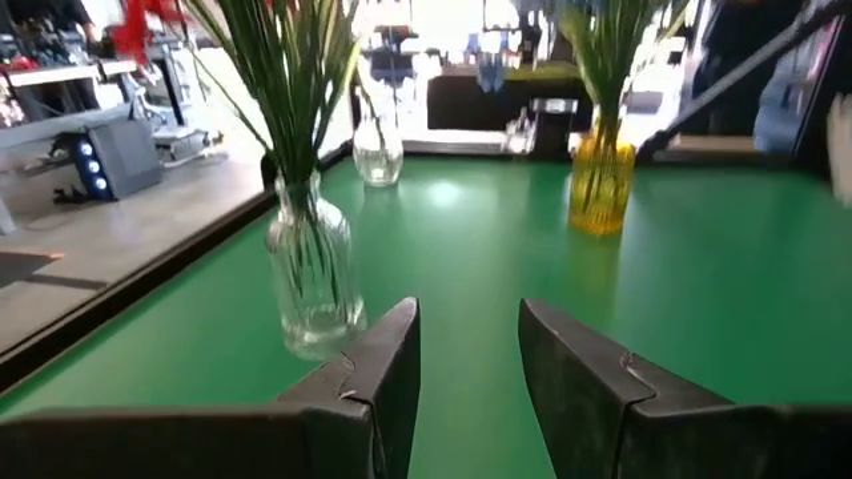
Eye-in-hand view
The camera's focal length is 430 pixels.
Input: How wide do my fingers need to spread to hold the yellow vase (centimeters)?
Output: 6.1
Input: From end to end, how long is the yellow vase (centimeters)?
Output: 9.3
